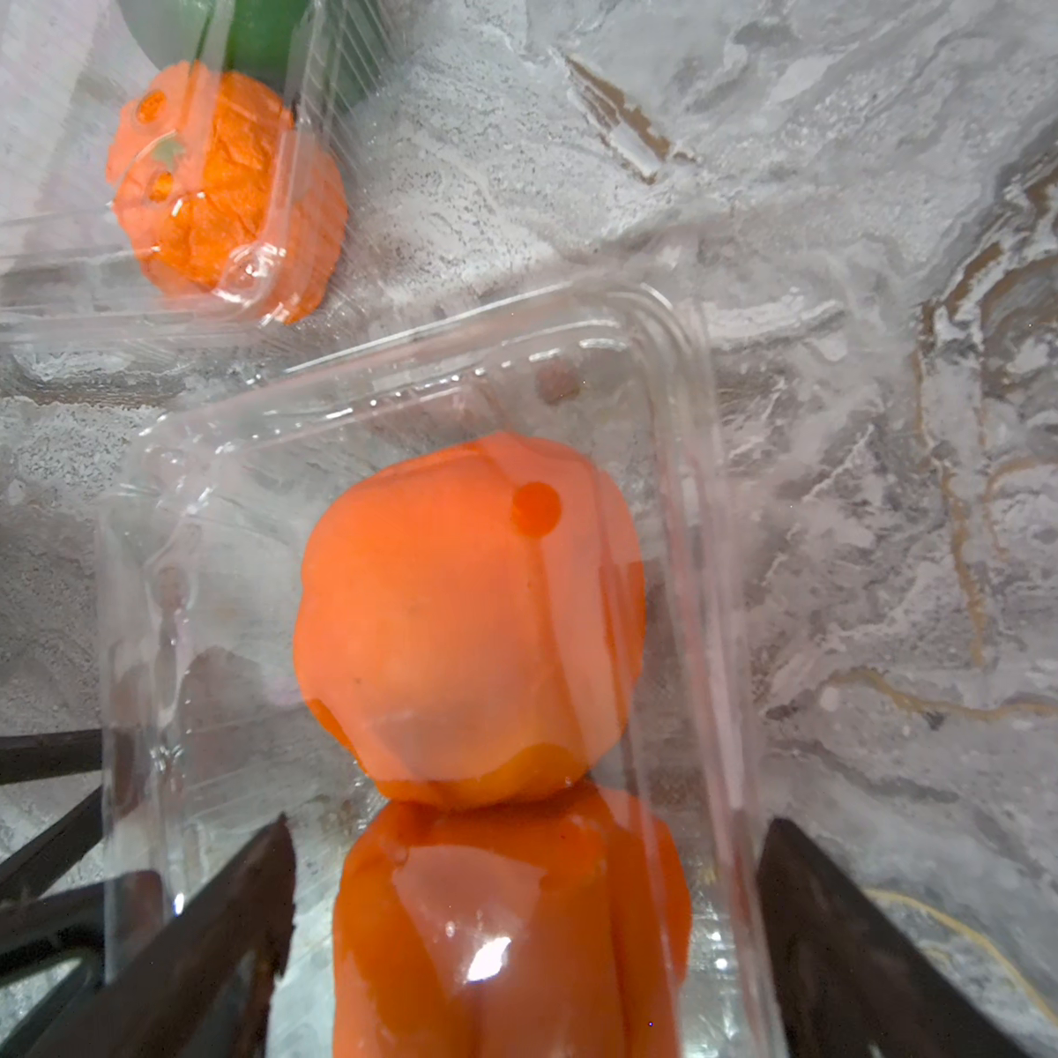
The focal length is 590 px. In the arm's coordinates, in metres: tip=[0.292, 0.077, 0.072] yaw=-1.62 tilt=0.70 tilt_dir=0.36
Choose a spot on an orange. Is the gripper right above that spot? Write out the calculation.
Orange: at (473, 607)
Going straight down, the gripper lands at: (542, 832)
Offset right in the picture ≈ -0.015 m
Offset up in the picture ≈ 0.037 m
Picture right, in the arm's axes = (cos(yaw), sin(yaw)) = (cos(-1.62), sin(-1.62)) = (-0.049, -0.999)
Picture up, in the arm's axes = (-sin(yaw), cos(yaw)) = (0.999, -0.049)
Move = offset right * picture right + offset up * picture up = -0.015 * (-0.049, -0.999) + 0.037 * (0.999, -0.049) = (0.038, 0.013) m
New position = tip + move = (0.292, 0.077) + (0.038, 0.013) = (0.330, 0.090) m
Distance to move = sqrt(0.038^2 + 0.013^2) = 0.040 m
Lined up (within 0.02 m)? 0.040 >= 0.02, so no
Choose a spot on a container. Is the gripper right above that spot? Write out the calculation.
Container: at (578, 365)
Going straight down, the gripper lands at: (542, 832)
Offset right in the picture ≈ -0.003 m
Offset up in the picture ≈ 0.104 m
Picture right, in the arm's axes = (cos(yaw), sin(yaw)) = (cos(-1.62), sin(-1.62)) = (-0.049, -0.999)
Picture up, in the arm's axes = (-sin(yaw), cos(yaw)) = (0.999, -0.049)
Move = offset right * picture right + offset up * picture up = -0.003 * (-0.049, -0.999) + 0.104 * (0.999, -0.049) = (0.104, -0.002) m
New position = tip + move = (0.292, 0.077) + (0.104, -0.002) = (0.396, 0.075) m
Distance to move = sqrt(0.104^2 + (-0.002)^2) = 0.104 m
Lined up (within 0.02 m)? 0.104 >= 0.02, so no
